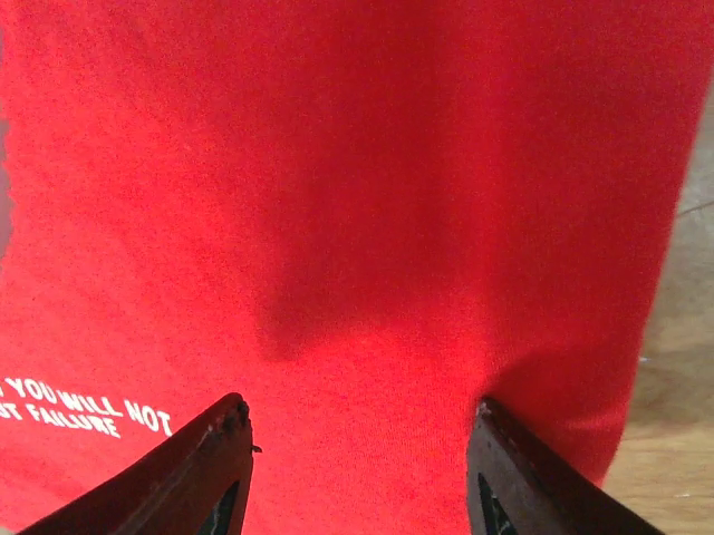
Give me the direct distance from the point at 250,193 to the red fabric T-shirt @ 336,301. Answer: In the real scene, the point at 250,193 and the red fabric T-shirt @ 336,301 are separated by 0.026 m, point to point.
What distance separates the red fabric T-shirt @ 336,301 from the camera? Answer: The red fabric T-shirt @ 336,301 sits 0.084 m from the camera.
What distance separates the point at 551,418 from the camera? Answer: From the lens, the point at 551,418 is about 0.083 m away.
Find the depth of the point at 335,185. Answer: Relative to the camera, the point at 335,185 sits at a depth of 0.071 m.
0.03 m: is the point at 250,193 farther than that from the camera? Answer: Yes.
Looking at this photo, what's the depth of the point at 336,261? Answer: Looking through the camera, the point at 336,261 is about 0.079 m away.
Taking depth into account, what's the distance between the point at 587,445 and the point at 551,418? Answer: The point at 587,445 and the point at 551,418 are 0.010 m apart.
Estimate the camera's range to the point at 587,445. Answer: The photo places the point at 587,445 at a depth of 0.084 m.
